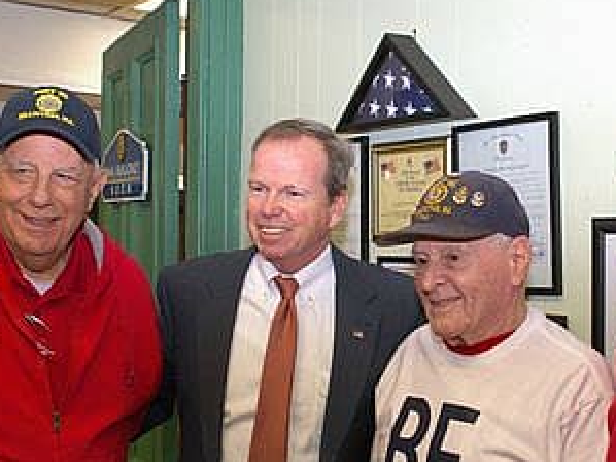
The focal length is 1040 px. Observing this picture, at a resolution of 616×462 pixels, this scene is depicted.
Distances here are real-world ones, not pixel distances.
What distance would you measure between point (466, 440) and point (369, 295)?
466 millimetres

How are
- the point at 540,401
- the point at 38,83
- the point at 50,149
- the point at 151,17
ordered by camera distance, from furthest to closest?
1. the point at 38,83
2. the point at 151,17
3. the point at 50,149
4. the point at 540,401

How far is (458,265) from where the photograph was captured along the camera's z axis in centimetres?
170

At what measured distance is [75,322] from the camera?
1.97 metres

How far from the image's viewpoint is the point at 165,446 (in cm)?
311

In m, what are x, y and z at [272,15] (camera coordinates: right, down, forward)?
(-0.10, -0.64, 3.12)

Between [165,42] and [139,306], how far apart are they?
1.26m

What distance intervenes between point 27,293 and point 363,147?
1.07m

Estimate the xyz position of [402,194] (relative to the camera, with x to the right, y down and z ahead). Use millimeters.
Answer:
(234, -89, 2552)

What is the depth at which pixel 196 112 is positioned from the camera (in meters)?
3.24

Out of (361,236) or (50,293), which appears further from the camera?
(361,236)

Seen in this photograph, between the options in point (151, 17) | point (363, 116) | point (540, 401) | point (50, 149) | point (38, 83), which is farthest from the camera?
point (38, 83)

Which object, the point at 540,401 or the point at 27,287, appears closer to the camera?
the point at 540,401

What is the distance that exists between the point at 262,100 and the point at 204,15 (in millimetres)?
331

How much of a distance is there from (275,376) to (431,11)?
103cm

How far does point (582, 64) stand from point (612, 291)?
1.54 ft

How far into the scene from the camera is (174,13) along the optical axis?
122 inches

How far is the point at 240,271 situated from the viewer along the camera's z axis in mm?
2098

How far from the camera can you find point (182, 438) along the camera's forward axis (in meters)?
2.06

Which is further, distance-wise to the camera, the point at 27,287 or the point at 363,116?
the point at 363,116

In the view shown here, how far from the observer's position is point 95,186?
6.55 feet

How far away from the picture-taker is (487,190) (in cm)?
173

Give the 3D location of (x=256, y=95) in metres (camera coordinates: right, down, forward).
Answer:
(-0.16, -0.41, 3.20)
